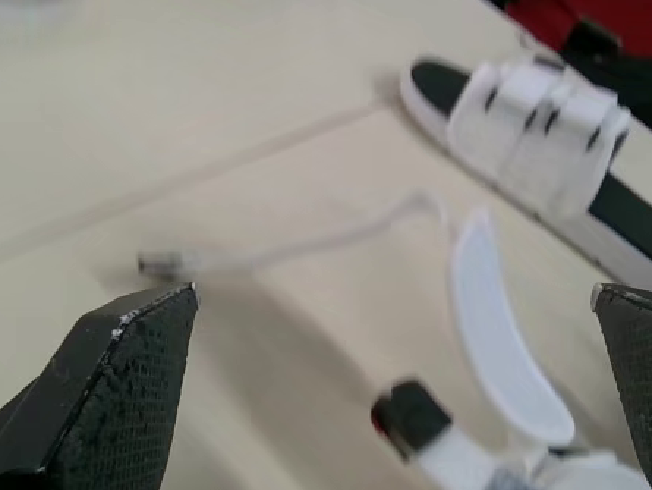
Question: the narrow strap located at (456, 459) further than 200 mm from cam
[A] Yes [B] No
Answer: B

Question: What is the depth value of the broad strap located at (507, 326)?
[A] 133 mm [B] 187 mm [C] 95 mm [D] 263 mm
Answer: B

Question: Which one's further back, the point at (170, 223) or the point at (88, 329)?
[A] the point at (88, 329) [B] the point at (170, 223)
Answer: B

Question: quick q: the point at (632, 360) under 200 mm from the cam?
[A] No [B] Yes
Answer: B

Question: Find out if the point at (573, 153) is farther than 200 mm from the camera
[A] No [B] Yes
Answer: B

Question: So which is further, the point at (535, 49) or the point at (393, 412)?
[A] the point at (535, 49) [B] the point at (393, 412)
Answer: A

